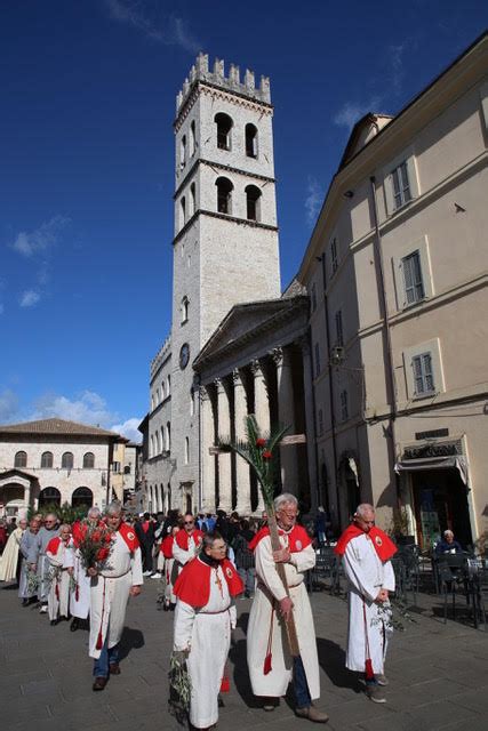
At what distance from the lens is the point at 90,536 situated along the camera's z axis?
6281mm

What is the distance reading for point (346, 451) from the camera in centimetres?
1880

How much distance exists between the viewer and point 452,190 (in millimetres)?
14062

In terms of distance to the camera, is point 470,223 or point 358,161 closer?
point 470,223

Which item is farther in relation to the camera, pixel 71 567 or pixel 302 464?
pixel 302 464

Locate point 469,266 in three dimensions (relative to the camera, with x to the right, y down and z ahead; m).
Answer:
(5.80, -2.55, 13.38)

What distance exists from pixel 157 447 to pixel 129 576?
44515 mm

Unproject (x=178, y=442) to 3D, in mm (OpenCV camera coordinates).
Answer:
(-5210, 6170, 41531)

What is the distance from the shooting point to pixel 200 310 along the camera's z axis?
128ft

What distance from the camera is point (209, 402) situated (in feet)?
126

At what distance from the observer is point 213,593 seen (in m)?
4.46

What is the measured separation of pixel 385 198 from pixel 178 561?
12.7m

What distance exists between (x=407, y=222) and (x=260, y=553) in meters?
13.0

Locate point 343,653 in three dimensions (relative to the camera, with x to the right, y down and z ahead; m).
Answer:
(1.28, 3.71, 6.67)

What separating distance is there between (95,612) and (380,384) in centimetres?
1192

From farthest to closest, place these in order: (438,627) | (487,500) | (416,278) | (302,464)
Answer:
(302,464), (416,278), (487,500), (438,627)

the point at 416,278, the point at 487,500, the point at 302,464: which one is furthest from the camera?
the point at 302,464

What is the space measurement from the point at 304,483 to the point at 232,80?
36.0m

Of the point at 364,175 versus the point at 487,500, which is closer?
the point at 487,500

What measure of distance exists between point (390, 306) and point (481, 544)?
7012 millimetres

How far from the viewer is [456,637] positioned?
7207mm

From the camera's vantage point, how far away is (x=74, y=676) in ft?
19.8

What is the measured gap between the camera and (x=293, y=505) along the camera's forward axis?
5066 millimetres
